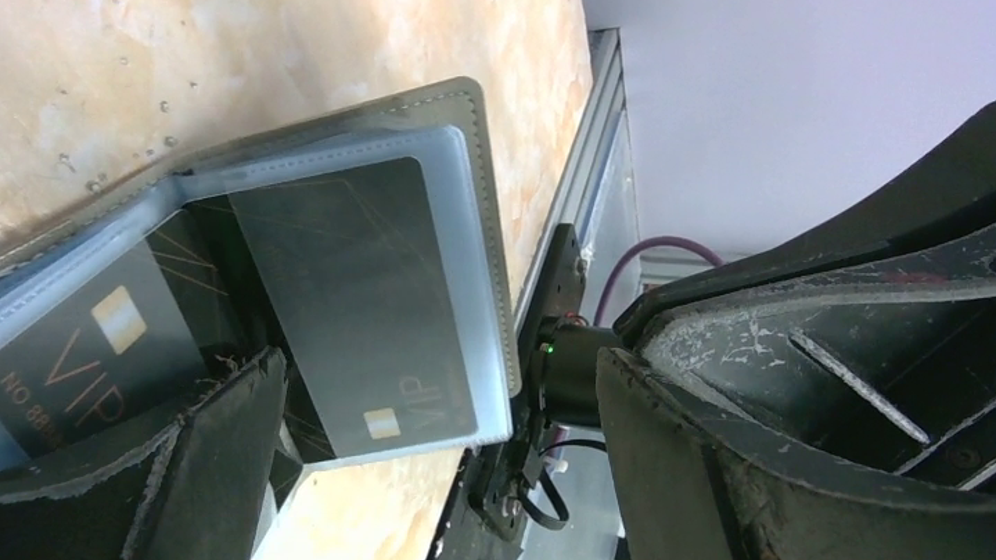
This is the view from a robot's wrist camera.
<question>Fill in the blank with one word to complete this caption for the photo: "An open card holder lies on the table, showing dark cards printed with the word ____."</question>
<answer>VIP</answer>
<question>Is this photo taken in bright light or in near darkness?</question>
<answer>In bright light</answer>
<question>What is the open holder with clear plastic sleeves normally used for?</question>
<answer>It is used for storing and protecting cards.</answer>
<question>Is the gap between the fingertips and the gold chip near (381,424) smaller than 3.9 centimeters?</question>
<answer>Yep</answer>
